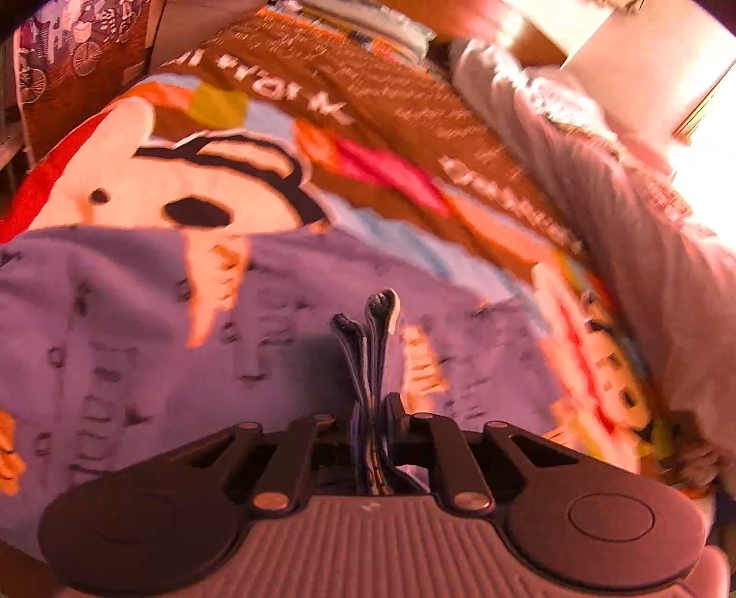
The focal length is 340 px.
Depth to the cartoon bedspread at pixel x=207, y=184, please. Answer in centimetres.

Close to 20.7 cm.

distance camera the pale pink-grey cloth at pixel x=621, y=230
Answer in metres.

Somewhere near 0.556 m.

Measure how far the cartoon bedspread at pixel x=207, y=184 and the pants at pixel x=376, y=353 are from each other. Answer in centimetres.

~17.2 cm

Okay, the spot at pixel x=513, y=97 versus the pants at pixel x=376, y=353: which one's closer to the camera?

Pretty sure it's the pants at pixel x=376, y=353.

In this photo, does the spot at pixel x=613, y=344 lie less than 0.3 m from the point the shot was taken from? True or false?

False.

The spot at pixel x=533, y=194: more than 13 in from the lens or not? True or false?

True.

